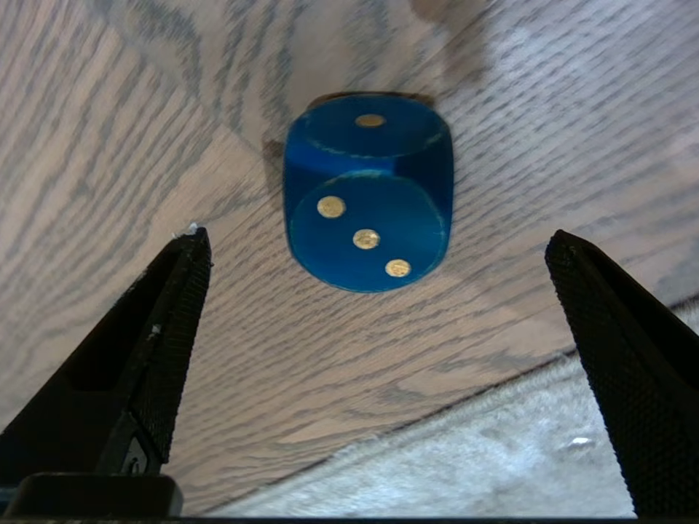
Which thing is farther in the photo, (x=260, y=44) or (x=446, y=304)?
(x=446, y=304)

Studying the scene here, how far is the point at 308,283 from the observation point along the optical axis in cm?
22.0

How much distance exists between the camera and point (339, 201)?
0.402 feet

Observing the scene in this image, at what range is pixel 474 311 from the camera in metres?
0.229

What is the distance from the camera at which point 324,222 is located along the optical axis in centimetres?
12.8

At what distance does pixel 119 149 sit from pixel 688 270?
23.9 centimetres

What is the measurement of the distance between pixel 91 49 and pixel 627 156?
0.187m

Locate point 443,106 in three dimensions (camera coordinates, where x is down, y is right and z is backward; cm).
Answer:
(-5.3, 3.2, -16.2)

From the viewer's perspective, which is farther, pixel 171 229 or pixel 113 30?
pixel 171 229

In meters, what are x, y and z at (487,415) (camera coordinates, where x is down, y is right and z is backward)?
(0.092, 0.083, -0.285)

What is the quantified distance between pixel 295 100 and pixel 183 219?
72 mm

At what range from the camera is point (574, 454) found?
315mm

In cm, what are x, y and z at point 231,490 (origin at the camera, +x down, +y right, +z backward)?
(17.9, -9.3, -36.8)

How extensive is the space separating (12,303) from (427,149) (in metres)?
0.226

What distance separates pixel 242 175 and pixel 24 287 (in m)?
0.134

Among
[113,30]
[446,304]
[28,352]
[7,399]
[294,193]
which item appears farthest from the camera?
[7,399]

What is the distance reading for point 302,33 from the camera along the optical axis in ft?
0.482

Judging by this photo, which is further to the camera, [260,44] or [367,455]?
[367,455]

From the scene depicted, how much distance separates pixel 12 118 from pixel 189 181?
65 millimetres

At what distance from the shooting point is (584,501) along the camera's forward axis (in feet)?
1.189

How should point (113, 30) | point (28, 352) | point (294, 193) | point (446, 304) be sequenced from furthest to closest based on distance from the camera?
point (28, 352)
point (446, 304)
point (113, 30)
point (294, 193)

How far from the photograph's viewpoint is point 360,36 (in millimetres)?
147

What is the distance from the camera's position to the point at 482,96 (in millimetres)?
160
